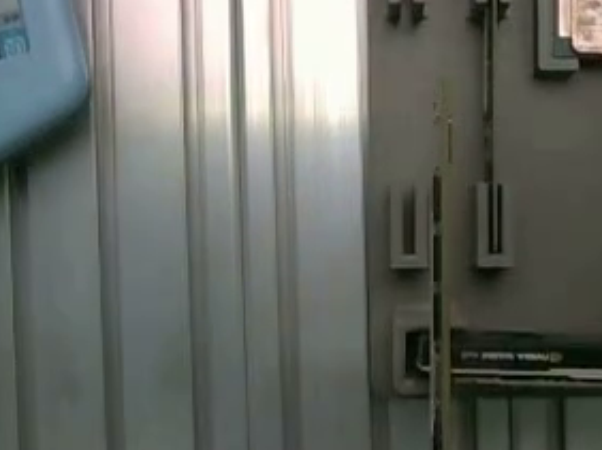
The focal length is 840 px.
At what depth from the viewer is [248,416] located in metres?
0.378

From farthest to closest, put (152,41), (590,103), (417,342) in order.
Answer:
1. (152,41)
2. (590,103)
3. (417,342)

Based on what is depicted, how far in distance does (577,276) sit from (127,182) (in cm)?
20.4

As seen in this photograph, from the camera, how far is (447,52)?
36.9 cm

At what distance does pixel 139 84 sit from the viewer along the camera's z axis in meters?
0.387

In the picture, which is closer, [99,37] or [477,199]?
[477,199]

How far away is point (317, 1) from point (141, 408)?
0.651 ft

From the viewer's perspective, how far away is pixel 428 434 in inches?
14.64

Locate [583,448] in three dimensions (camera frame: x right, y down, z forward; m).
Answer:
(0.128, 0.102, 0.365)

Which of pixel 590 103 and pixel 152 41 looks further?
pixel 152 41

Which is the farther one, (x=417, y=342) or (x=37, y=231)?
(x=37, y=231)

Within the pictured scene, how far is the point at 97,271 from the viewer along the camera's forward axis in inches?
15.19

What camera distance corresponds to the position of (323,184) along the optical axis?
378 millimetres

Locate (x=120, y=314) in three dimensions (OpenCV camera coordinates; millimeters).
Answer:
(-79, 40, 385)

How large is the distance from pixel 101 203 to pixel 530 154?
0.192 m

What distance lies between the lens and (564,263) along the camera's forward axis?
360mm

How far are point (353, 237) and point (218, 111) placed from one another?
0.270 ft

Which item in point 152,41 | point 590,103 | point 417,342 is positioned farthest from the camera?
point 152,41

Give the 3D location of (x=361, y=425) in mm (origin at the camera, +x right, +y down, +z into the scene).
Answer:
(28, 90, 373)

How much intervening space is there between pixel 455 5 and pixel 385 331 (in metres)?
0.148

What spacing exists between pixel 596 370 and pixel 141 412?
0.202 metres

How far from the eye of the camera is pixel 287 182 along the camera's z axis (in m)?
0.380

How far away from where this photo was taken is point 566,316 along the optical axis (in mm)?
359
